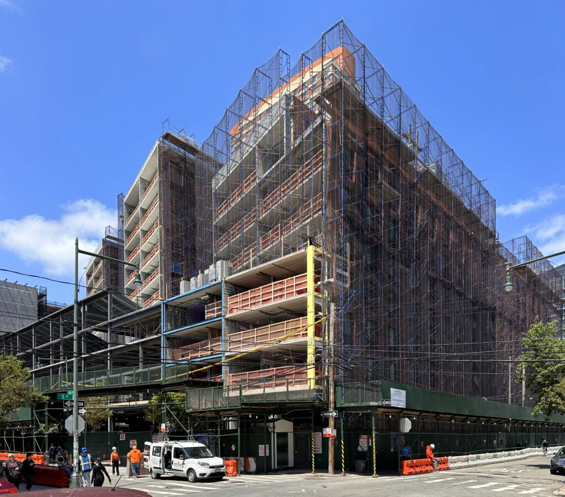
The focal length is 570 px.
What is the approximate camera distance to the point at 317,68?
150 feet

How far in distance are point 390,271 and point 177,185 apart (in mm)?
29493

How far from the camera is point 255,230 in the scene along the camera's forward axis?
45625mm

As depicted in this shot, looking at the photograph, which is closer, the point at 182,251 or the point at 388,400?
the point at 388,400

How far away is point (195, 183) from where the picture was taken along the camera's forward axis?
195 ft

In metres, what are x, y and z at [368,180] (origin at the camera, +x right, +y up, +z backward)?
(6.42, 5.04, -42.34)

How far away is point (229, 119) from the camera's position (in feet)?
168

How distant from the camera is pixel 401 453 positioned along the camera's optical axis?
32.9 meters

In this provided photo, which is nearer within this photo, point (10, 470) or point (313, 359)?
point (10, 470)

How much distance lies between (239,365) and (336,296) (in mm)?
11282

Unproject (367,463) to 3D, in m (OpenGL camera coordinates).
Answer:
(4.81, -12.18, -32.34)

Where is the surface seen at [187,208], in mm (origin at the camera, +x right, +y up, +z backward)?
(-10352, 4381, -61969)

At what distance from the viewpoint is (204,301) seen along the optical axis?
5012cm

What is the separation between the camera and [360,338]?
3794 cm

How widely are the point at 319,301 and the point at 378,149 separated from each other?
525 inches

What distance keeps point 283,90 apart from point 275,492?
3268 cm

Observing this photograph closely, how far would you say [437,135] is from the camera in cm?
5231

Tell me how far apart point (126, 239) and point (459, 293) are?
46300mm

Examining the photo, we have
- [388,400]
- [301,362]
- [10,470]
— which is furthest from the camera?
[301,362]

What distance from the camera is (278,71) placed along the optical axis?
1828 inches

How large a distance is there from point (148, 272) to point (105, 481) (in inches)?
1557

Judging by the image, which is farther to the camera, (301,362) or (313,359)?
(301,362)

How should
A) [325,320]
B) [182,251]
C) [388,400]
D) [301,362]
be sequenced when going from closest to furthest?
[388,400] → [325,320] → [301,362] → [182,251]
